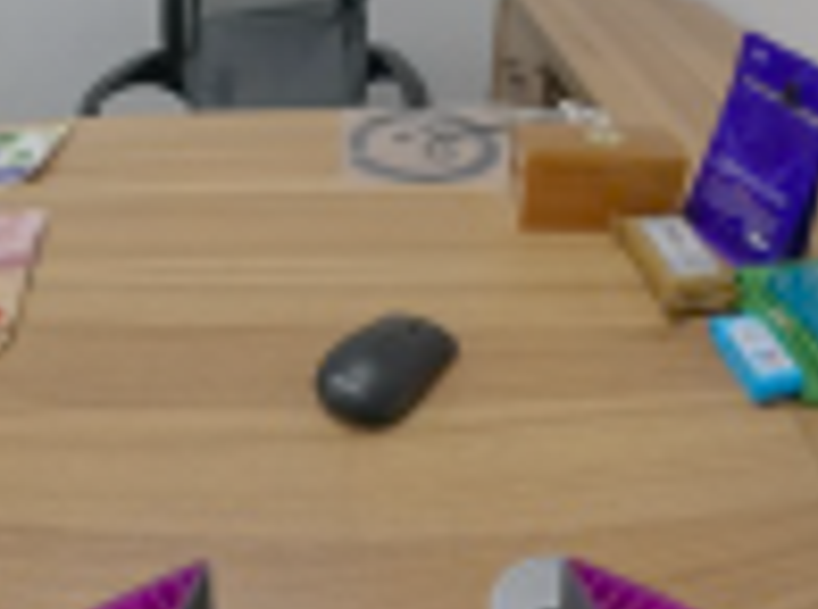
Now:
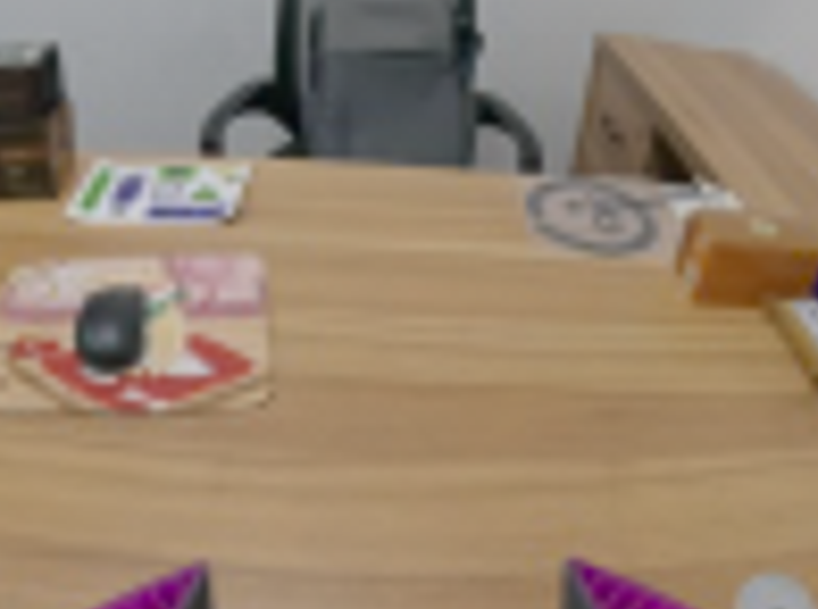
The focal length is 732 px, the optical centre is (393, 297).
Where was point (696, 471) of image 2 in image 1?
[477, 420]
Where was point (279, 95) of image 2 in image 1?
[167, 65]
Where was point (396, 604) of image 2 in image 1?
[67, 563]
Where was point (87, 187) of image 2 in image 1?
out of view
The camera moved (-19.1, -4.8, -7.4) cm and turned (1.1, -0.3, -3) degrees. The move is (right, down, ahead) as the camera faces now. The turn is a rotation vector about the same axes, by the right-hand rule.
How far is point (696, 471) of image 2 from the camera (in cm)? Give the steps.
In image 1: (477, 420)
Lens distortion: too large to triangulate
Depth by eye ≈ 53.9 cm
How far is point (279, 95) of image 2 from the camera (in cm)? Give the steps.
In image 1: (167, 65)
Lens distortion: too large to triangulate
Depth by eye ≈ 149.0 cm
